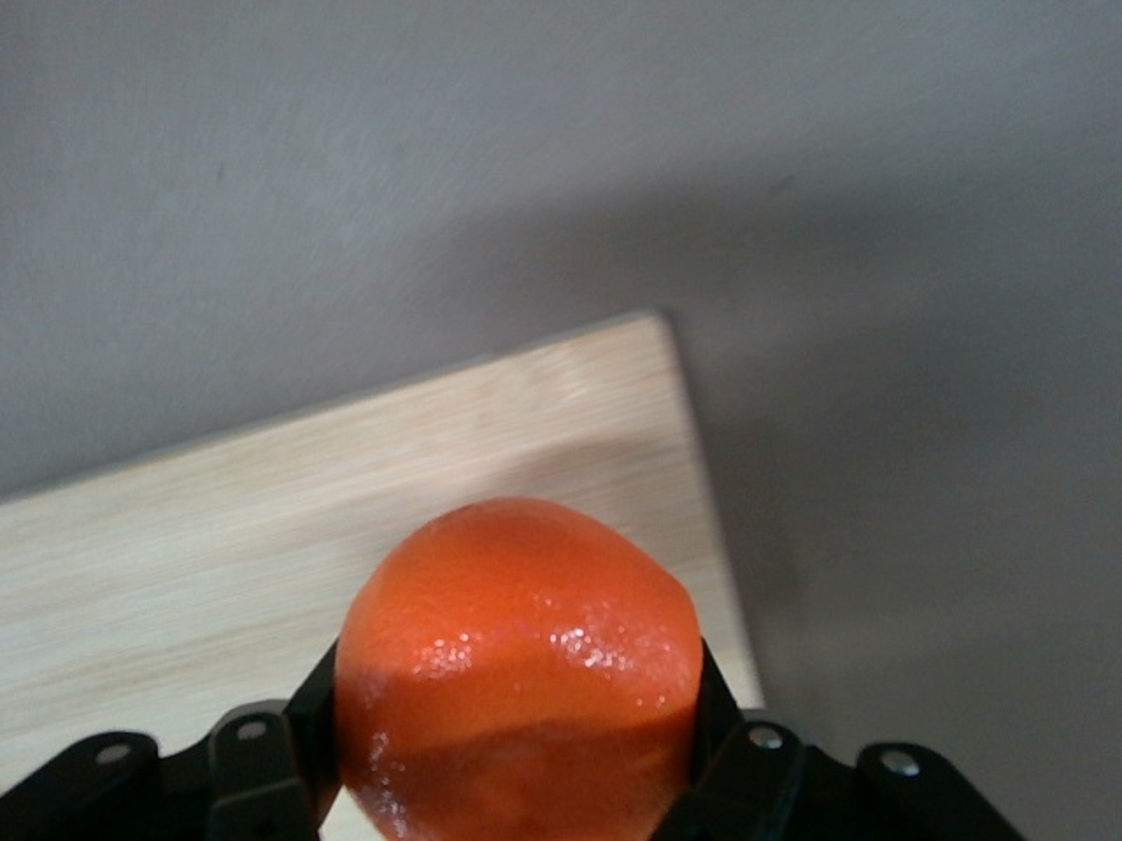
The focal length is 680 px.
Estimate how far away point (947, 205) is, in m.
0.185
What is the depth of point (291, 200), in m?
0.183
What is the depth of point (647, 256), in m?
0.188
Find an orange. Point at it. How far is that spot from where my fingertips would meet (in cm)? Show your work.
Where the fingertips would meet: pixel (523, 684), depth ~ 16.4 cm
Orange: pixel (519, 656), depth ~ 12.0 cm
Forward = object depth - fingertip depth = 12.0 - 16.4 = -4.4 cm
Right of the fingertips ~ 0.2 cm
Down from the fingertips ~ -2.2 cm
Straight-line distance = sqrt(forward**2 + right**2 + down**2) = sqrt((-4.4)**2 + 0.2**2 + (-2.2)**2) = 4.9 cm
